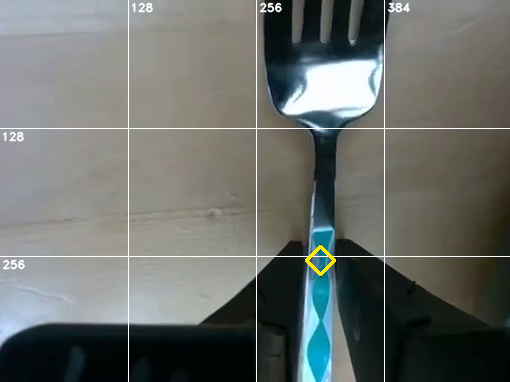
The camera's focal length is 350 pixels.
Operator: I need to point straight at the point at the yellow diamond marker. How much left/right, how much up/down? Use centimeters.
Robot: right: 0.3, down: 0.2
